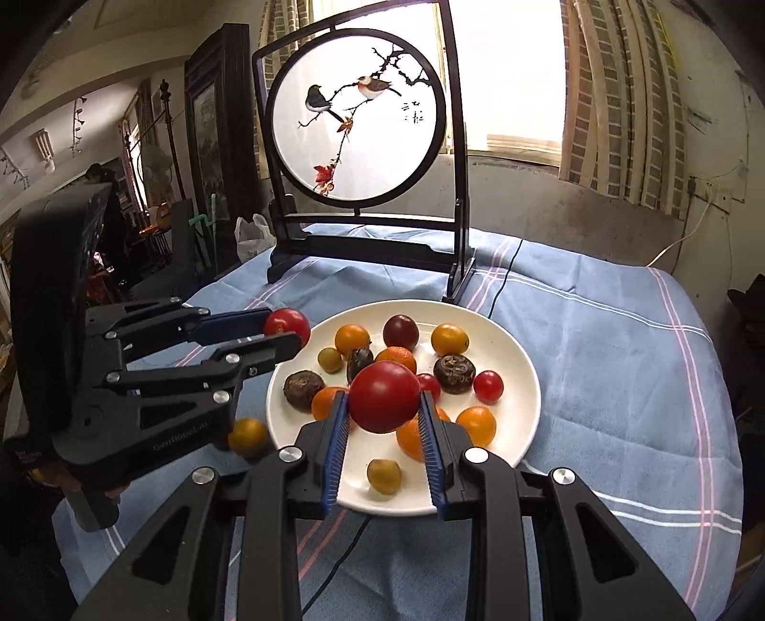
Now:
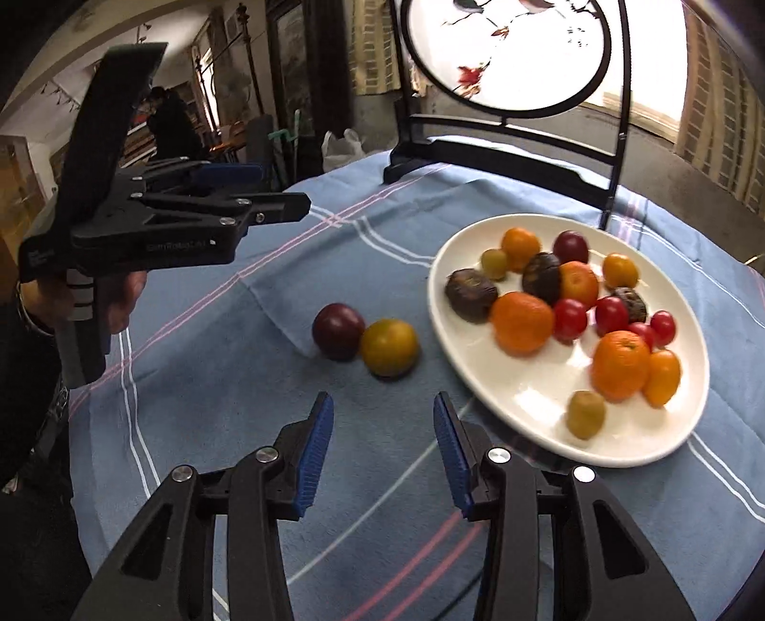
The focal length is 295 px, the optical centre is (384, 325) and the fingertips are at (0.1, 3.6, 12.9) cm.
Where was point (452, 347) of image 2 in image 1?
[277, 440]
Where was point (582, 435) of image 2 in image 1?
[387, 492]
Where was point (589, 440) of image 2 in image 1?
[395, 495]
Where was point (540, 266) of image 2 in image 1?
[352, 361]
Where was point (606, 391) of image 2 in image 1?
[411, 454]
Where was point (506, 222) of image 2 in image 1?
[345, 317]
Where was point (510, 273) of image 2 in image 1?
[346, 364]
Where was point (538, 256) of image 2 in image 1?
[354, 351]
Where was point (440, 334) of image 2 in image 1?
[271, 431]
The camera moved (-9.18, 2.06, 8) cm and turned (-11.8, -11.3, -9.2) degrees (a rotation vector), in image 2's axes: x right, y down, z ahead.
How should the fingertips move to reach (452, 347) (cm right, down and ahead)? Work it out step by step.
Same point in image 1: (277, 440)
Lens distortion: too large to triangulate
Estimated depth ≈ 16.7 cm
Right of the camera = (x − centre x) × depth ÷ focal length = (452 − 384) × 16.7 ÷ 295 = 3.8 cm
Down from the camera = (y − centre y) × depth ÷ focal length = (347 − 325) × 16.7 ÷ 295 = 1.2 cm
Offset = (right, down, depth) − fingertips = (3.8, 1.2, 16.7) − (0.1, 3.6, 12.9) = (3.7, -2.4, 3.8) cm
Between the fingers? no
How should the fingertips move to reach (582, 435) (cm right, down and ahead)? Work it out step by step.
Same point in image 1: (387, 492)
Lens distortion: too large to triangulate
Estimated depth ≈ 13.4 cm
Right of the camera ≈ 11.5 cm
Down from the camera ≈ 6.4 cm
Offset = (right, down, depth) − fingertips = (11.5, 6.4, 13.4) − (0.1, 3.6, 12.9) = (11.4, 2.8, 0.5) cm
Between the fingers? no
